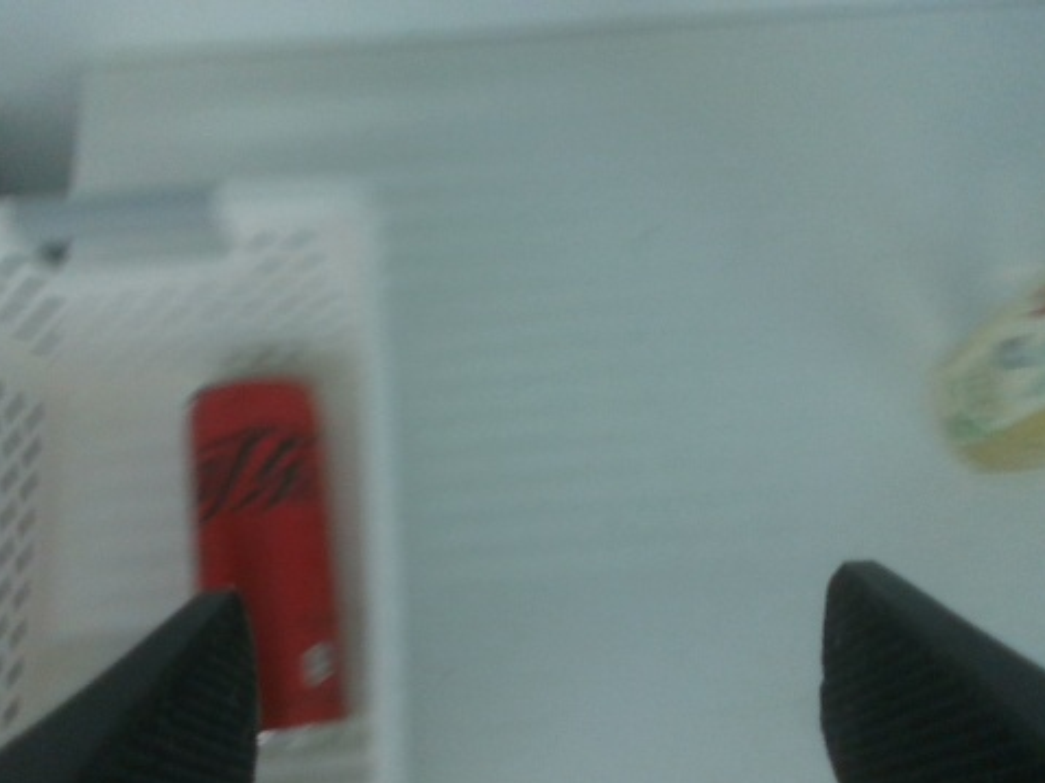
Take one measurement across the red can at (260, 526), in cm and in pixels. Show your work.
Real span ≈ 14.0 cm
Edges: (247, 382), (279, 726)
Span in pixels = √((279 - 247)² + (726 - 382)²) = 345 px
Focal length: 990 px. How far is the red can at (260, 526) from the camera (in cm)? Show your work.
Depth = focal length × real span / span in pixels = 990 × 14.0 / 345 = 40.2 cm
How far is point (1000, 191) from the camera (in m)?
0.504
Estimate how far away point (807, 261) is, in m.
0.494
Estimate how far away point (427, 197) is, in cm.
51.9
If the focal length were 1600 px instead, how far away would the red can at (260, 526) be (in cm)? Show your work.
Depth = focal length × real span / span in pixels = 1600 × 14.0 / 345 = 64.9 cm
